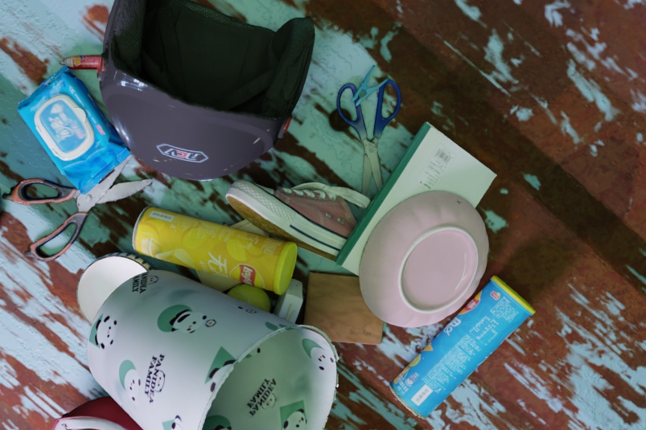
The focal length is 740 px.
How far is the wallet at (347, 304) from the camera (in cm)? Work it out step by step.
Opposite edges: (303, 322), (383, 322)
Real span across the view ≈ 11.1 cm
Apparent span = 383 − 303 = 80 px
Distance from the camera = focal length × real span / apparent span = 740 × 11.1 / 80 = 102.7 cm
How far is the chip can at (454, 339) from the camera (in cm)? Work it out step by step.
Opposite edges: (516, 292), (404, 405)
Real span across the view ≈ 21.8 cm
Apparent span = √((516 − 404)² + (405 − 292)²) = 159 px
Distance from the camera = focal length × real span / apparent span = 740 × 21.8 / 159 = 101.5 cm
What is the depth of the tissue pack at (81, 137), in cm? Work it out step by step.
Opposite edges: (41, 84), (106, 176)
Real span across the view ≈ 15.2 cm
Apparent span = √((106 − 41)² + (176 − 84)²) = 113 px
Distance from the camera = focal length × real span / apparent span = 740 × 15.2 / 113 = 99.5 cm
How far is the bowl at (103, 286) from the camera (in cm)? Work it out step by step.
Opposite edges: (81, 313), (141, 258)
Real span across the view ≈ 11.5 cm
Apparent span = √((141 − 81)² + (313 − 258)²) = 81 px
Distance from the camera = focal length × real span / apparent span = 740 × 11.5 / 81 = 105.1 cm
